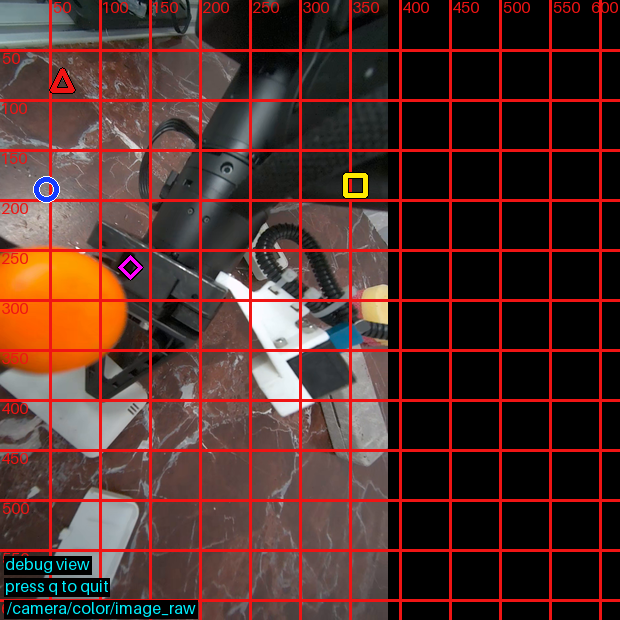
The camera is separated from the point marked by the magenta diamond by 11 cm.
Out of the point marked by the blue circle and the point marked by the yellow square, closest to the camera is the point marked by the yellow square.
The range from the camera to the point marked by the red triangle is 22 cm.
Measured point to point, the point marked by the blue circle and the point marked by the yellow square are 21 cm apart.
